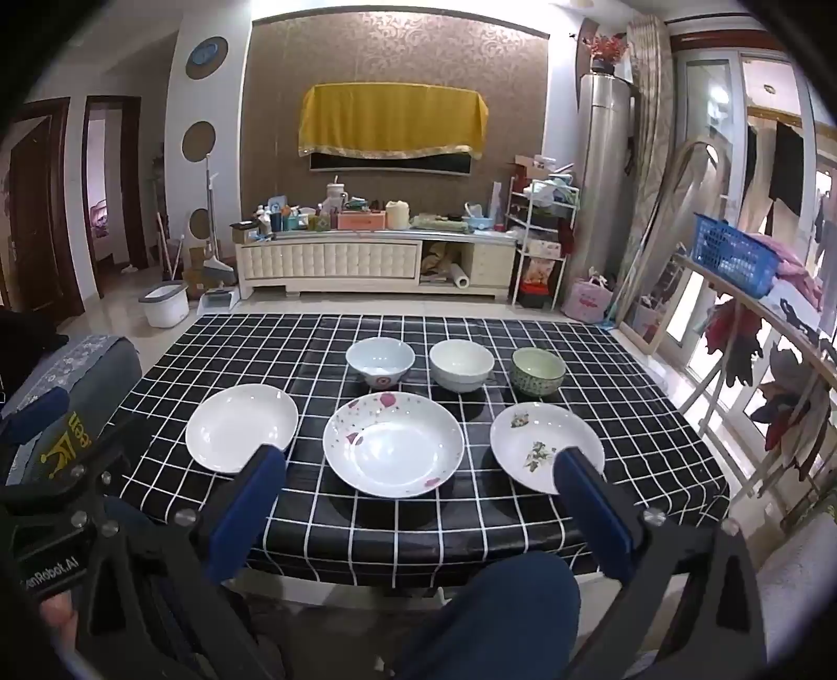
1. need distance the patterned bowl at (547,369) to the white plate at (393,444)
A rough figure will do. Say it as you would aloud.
three hundred thirty-one millimetres
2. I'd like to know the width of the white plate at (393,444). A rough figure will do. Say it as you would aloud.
one hundred eighty-five millimetres
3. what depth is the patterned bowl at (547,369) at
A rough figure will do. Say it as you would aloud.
five hundred eighty millimetres
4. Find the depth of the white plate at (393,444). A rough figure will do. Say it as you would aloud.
four hundred thirty-nine millimetres
